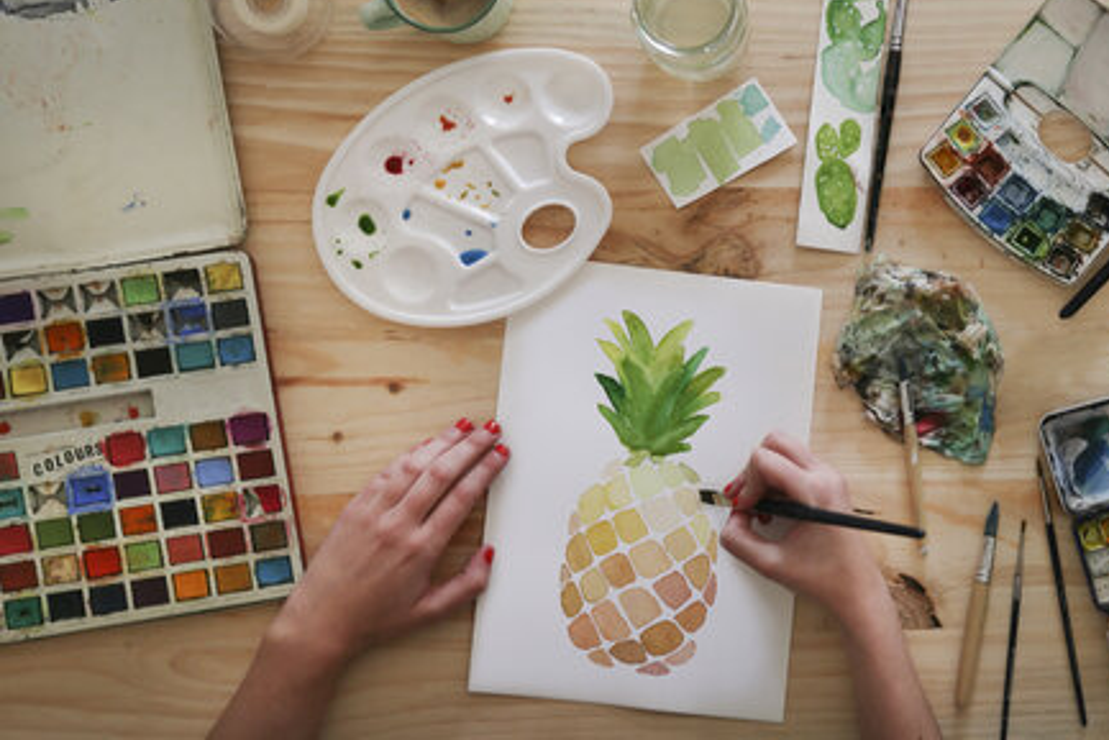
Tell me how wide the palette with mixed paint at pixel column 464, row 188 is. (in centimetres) 17.0 centimetres.
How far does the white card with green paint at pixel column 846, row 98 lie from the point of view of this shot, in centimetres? 86.5 centimetres.
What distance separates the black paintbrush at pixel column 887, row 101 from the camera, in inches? 33.7 inches.
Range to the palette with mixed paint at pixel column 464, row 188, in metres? 0.865 metres.
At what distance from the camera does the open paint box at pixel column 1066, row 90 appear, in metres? 0.861 metres.
